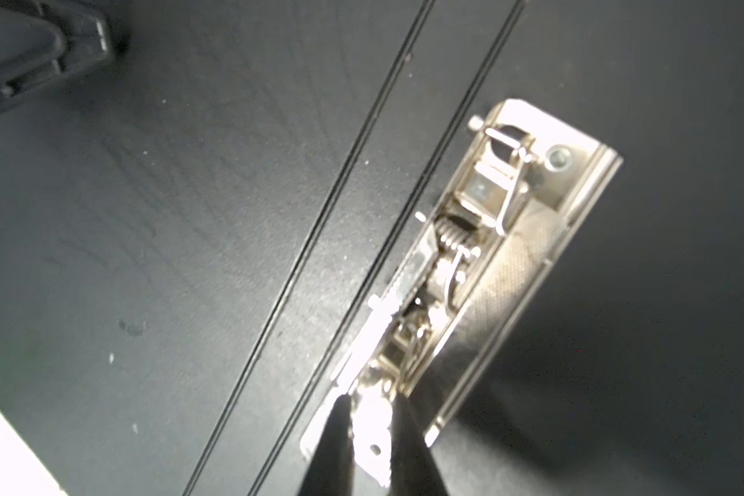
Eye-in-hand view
- is the gripper right of the metal clip at (x=516, y=230)
Answer yes or no.
- no
- Compute the depth of the metal clip at (x=516, y=230) in camera coordinates.
- 8.8cm
